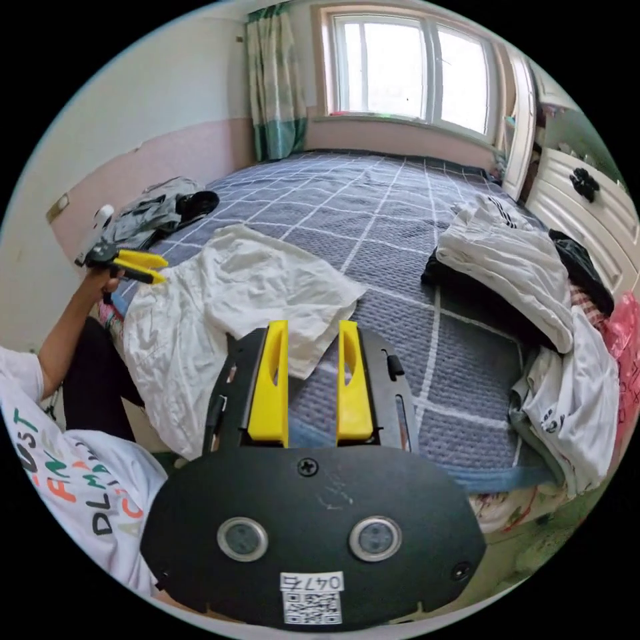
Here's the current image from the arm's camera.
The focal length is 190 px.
> I'd like to know which is nearer the camera: pixel (464,353) or pixel (277,428).
pixel (277,428)
> What depth would a depth sensor at the camera report for pixel (281,162) (meters)?
1.184
> Say whether pixel (269,457) is located less than 0.02 m from the camera that shot this. (Y/N)
N.
> Which has more distance from the camera: pixel (221,344) or pixel (342,248)?
pixel (342,248)
